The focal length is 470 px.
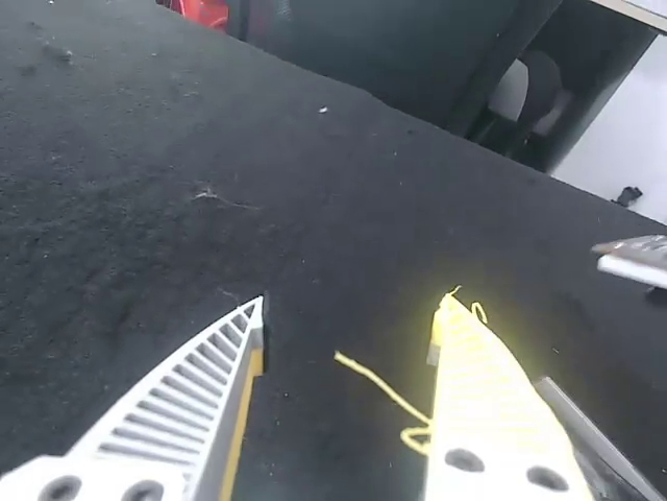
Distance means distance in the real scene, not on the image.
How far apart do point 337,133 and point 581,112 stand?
167.4cm

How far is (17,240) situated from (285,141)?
18.3 cm

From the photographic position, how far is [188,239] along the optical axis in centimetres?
26.1

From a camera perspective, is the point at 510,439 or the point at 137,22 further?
the point at 137,22

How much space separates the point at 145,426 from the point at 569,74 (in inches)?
73.89

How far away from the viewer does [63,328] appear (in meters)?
0.21

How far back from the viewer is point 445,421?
0.293 feet

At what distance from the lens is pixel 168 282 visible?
0.786 feet

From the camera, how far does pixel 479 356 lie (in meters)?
0.11

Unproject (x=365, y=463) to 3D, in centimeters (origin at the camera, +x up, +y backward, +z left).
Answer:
(-9.4, -20.5, -1.9)

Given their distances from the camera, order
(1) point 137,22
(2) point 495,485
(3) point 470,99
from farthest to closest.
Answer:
(3) point 470,99, (1) point 137,22, (2) point 495,485

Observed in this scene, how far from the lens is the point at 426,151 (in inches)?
15.38

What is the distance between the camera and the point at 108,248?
0.801 ft

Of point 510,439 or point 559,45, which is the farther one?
point 559,45

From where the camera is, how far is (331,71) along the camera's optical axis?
729 mm

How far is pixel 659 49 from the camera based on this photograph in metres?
1.55

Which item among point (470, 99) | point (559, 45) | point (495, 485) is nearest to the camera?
point (495, 485)

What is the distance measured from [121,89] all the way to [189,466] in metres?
0.32

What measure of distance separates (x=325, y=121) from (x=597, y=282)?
0.23 metres

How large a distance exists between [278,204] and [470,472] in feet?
0.78

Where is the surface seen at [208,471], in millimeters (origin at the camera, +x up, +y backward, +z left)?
(-38, -81, 19)

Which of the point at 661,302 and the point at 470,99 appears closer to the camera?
the point at 661,302

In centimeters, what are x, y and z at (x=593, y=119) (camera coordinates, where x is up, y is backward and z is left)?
(45.8, -173.6, -99.4)
